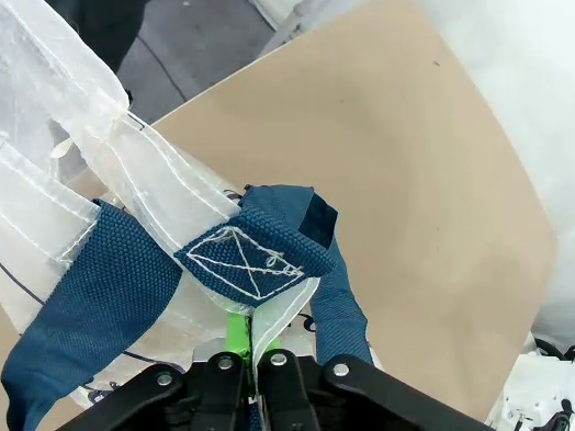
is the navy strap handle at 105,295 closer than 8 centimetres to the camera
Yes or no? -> no
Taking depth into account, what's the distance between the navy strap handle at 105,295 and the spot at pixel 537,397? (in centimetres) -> approx. 87.6 centimetres
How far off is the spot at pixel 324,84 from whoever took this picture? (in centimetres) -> approx. 46.4 centimetres
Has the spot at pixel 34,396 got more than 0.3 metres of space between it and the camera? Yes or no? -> no
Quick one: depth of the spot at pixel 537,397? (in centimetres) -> approx. 65.9 centimetres
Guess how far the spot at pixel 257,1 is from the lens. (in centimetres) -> approx. 161.1 centimetres
